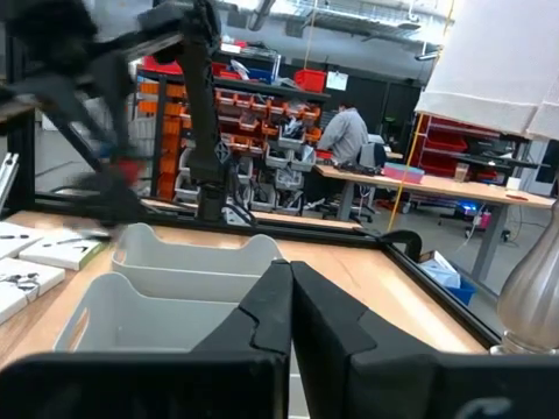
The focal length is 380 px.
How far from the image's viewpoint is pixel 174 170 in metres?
2.616

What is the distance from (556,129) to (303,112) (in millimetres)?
2228

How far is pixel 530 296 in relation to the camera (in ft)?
1.004

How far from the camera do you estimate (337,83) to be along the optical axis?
183.56 inches

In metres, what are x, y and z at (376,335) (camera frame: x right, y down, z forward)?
(0.016, 0.021, 0.063)

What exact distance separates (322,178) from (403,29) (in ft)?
10.113

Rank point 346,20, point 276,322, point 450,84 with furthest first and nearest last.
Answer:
point 346,20 → point 450,84 → point 276,322

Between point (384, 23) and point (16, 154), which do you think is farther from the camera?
point (384, 23)

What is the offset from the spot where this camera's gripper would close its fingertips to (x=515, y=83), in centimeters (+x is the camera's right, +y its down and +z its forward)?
(12.6, -8.8, 10.4)

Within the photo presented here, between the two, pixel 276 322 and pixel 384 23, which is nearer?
pixel 276 322

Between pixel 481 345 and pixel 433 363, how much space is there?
0.560 metres

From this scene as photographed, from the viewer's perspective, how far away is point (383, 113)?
15.466ft

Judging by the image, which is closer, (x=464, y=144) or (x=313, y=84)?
(x=313, y=84)

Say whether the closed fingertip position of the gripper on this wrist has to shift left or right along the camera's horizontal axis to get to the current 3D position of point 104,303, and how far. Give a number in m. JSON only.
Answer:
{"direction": "left", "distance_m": 0.165}

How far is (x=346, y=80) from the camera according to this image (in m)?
4.661

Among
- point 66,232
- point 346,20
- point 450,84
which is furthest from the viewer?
point 346,20

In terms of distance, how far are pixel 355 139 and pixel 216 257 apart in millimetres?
2312

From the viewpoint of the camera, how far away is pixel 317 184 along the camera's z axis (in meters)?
2.732

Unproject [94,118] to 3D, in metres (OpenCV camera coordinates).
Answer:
(-0.140, -0.069, 0.275)

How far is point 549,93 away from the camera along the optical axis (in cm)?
19.8

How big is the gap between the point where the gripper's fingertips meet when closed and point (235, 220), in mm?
670

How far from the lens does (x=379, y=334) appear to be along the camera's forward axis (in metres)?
0.064

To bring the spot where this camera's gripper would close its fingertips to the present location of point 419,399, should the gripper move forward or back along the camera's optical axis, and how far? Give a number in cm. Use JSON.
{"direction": "back", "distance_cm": 7.1}

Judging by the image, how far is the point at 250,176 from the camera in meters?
2.484

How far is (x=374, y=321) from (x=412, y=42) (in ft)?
17.707

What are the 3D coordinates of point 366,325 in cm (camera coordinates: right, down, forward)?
(1.5, 2.0, 6.7)

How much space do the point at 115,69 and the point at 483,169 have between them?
13.564ft
